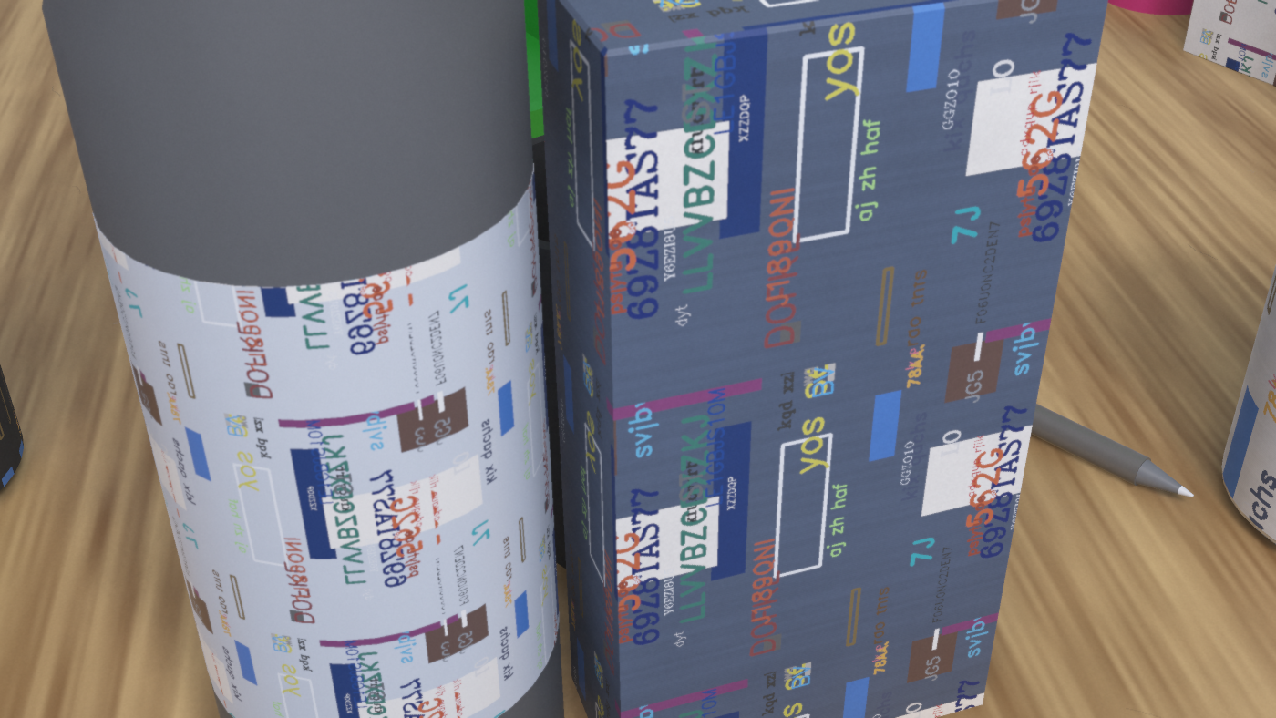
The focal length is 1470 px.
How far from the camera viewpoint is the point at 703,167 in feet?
0.80

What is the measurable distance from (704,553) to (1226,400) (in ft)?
0.76

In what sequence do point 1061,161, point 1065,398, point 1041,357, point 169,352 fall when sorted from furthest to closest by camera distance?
point 1065,398 → point 1041,357 → point 1061,161 → point 169,352

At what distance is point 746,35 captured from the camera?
23.3 cm

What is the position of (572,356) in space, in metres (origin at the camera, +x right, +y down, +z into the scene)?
(-0.013, 0.000, 0.290)

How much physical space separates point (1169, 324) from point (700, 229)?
0.950ft

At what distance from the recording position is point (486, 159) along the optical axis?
23.5cm

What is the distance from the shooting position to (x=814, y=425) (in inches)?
11.19

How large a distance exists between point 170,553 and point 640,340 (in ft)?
0.65

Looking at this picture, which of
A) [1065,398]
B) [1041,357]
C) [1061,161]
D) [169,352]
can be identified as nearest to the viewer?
[169,352]

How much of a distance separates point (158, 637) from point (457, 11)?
21.9cm

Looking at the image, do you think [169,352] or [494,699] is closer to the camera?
[169,352]

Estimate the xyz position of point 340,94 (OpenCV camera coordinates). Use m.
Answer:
(-0.043, -0.038, 0.212)

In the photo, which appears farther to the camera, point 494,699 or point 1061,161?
point 494,699

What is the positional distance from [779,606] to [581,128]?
0.12 meters

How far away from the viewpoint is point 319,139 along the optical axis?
21.5 centimetres

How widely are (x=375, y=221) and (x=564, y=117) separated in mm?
49

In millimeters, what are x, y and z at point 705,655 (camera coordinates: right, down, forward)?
(14, 63, 310)

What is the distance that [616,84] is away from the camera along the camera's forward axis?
231mm

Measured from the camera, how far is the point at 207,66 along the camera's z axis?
8.16 inches

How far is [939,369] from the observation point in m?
0.29

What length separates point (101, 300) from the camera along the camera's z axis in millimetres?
507
